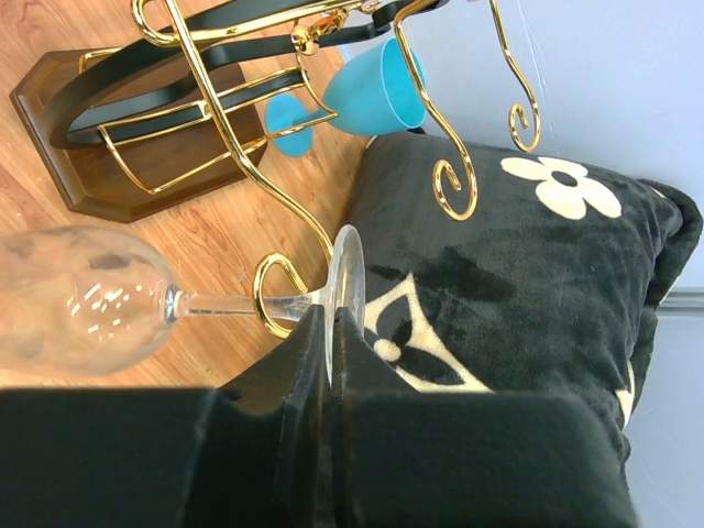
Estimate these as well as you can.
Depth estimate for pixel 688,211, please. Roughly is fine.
0.49 metres or so.

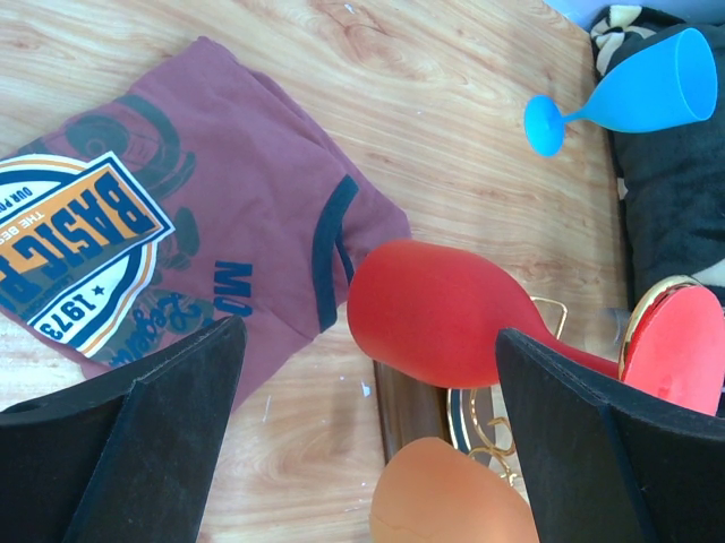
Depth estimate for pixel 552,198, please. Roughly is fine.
0.55 metres or so.

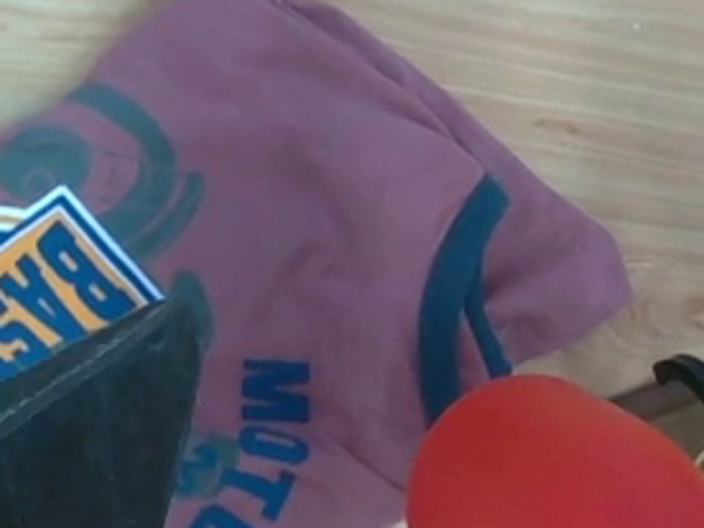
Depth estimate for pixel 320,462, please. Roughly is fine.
0.40 metres or so.

